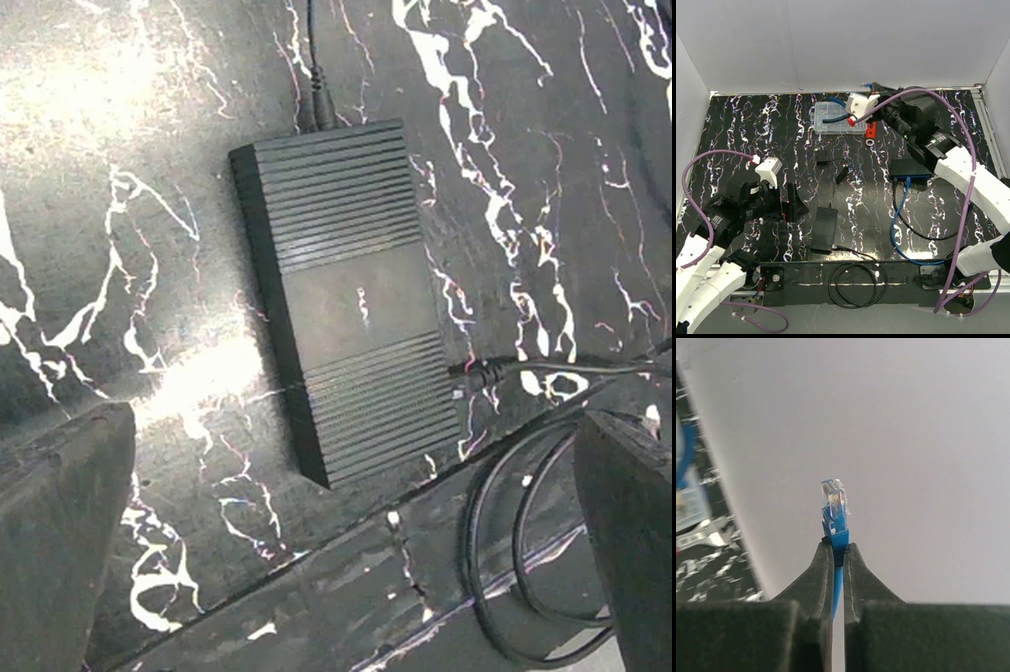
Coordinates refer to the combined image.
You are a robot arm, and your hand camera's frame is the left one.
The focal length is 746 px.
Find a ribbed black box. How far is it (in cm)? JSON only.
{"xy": [344, 294], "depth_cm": 29.8}
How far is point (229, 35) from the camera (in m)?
0.292
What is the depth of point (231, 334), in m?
0.303
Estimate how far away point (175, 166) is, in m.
0.287
